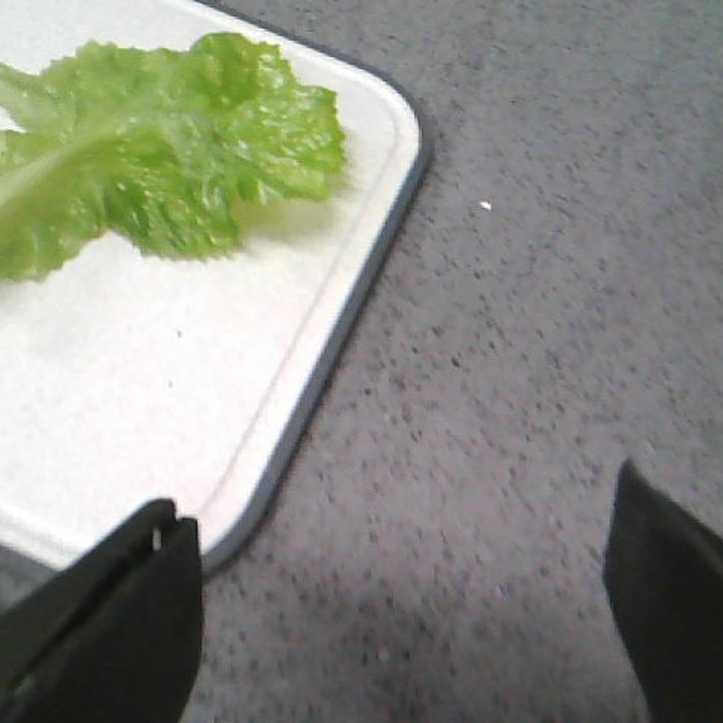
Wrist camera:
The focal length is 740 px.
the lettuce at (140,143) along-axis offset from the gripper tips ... 0.184 m.
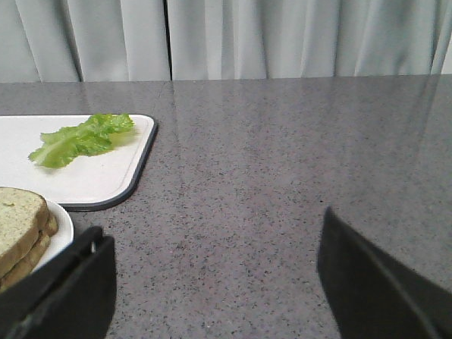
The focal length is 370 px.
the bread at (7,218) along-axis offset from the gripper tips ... 0.208 m.
